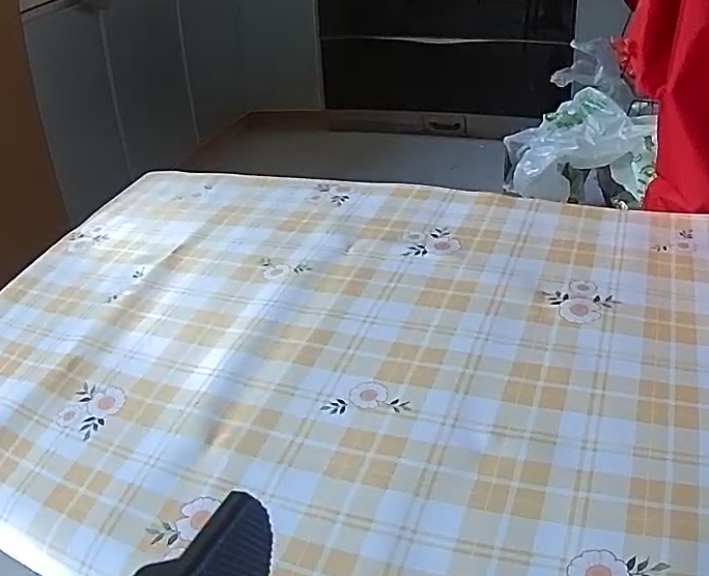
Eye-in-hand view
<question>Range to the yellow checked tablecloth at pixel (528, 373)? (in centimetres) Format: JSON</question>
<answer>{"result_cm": 50}</answer>
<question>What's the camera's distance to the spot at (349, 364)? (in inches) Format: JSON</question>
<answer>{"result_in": 21}</answer>
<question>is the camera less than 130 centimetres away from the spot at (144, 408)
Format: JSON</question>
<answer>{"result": true}</answer>
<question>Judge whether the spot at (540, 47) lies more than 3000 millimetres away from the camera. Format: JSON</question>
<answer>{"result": false}</answer>
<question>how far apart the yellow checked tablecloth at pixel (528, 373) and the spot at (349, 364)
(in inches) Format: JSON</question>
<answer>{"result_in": 6}</answer>
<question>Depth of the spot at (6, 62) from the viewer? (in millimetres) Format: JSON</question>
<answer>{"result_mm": 1237}</answer>
